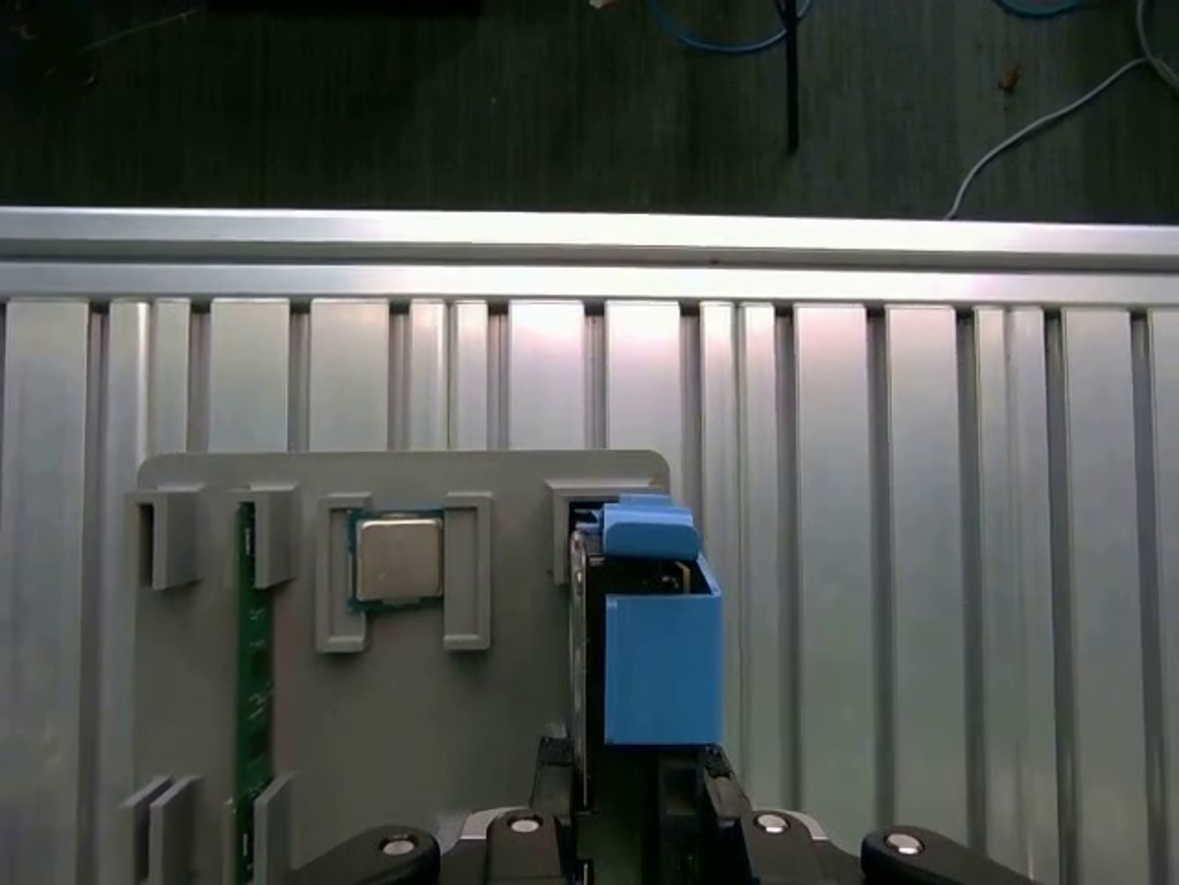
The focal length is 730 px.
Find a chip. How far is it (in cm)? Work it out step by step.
Location: (396, 557)
Edge pixels: (395, 513), (395, 605)
Size in pixels = 605 - 513 = 92 px
Actual size: about 3.4 cm
Distance = focal length * actual size / size in pixels = 730 * 3.4 / 92 = 27.0 cm
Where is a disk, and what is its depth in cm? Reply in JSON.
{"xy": [658, 648], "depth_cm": 12.3}
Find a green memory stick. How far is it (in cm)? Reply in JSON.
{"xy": [253, 662], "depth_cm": 26.0}
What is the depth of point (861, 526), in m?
0.302
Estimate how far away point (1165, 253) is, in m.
0.316
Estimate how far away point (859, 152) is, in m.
1.167
